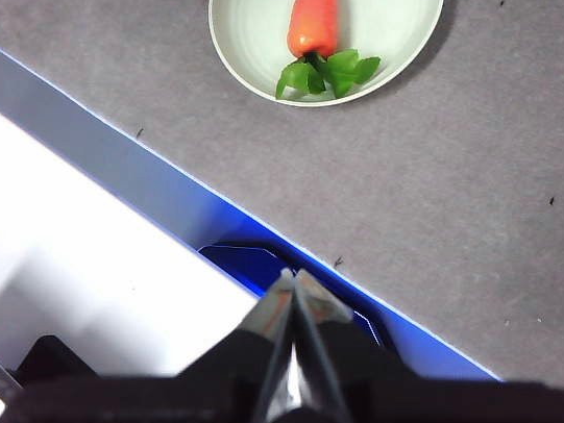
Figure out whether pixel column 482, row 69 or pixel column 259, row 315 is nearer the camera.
pixel column 259, row 315

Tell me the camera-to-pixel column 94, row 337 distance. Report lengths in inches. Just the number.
16.5

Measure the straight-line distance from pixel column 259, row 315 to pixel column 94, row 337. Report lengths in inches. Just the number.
14.3

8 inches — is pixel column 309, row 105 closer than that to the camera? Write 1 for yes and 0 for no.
0

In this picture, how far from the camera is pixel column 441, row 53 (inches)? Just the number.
14.9

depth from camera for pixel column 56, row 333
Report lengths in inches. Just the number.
16.8

